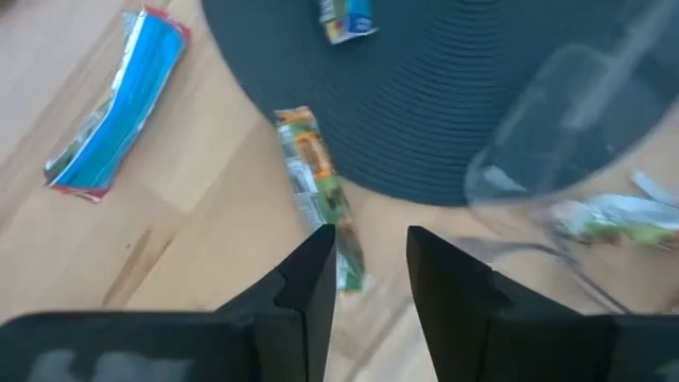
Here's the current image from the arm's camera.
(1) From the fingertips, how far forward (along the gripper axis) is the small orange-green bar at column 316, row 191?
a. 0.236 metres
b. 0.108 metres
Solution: b. 0.108 metres
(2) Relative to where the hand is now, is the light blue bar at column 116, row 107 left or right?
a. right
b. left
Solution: b. left
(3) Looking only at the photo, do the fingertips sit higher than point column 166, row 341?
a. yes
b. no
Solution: a. yes
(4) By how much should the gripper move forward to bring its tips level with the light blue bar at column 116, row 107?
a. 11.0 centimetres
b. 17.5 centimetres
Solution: a. 11.0 centimetres
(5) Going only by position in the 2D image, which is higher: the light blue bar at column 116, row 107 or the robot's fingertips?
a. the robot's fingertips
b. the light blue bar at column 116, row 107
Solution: b. the light blue bar at column 116, row 107
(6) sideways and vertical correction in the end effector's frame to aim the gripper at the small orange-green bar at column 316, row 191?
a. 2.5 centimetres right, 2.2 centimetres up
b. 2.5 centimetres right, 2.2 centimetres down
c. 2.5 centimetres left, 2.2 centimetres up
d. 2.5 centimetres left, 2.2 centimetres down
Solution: d. 2.5 centimetres left, 2.2 centimetres down
